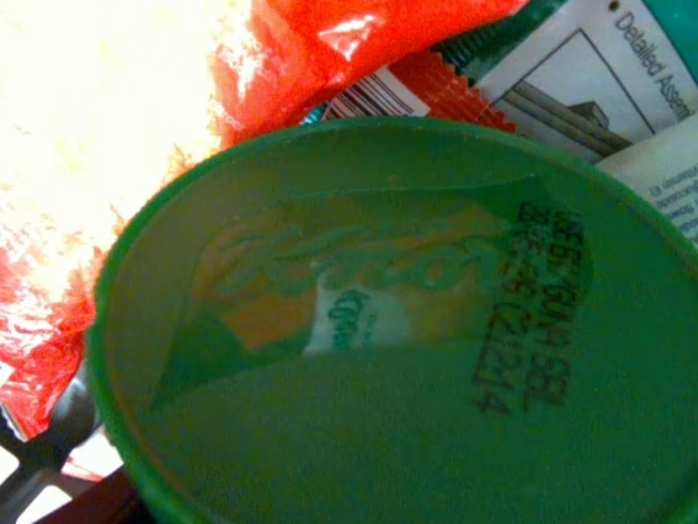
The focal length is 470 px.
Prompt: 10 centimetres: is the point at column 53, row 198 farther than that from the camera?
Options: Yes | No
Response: No

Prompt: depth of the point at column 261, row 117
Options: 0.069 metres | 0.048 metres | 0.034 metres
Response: 0.069 metres

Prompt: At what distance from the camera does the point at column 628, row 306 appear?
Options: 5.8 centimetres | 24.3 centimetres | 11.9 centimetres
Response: 5.8 centimetres

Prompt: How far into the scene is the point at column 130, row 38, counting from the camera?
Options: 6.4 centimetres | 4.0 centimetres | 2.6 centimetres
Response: 6.4 centimetres

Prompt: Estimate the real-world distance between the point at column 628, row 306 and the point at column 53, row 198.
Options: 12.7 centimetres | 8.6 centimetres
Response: 8.6 centimetres

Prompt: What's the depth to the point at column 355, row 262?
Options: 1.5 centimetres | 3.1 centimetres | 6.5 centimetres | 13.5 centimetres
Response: 6.5 centimetres

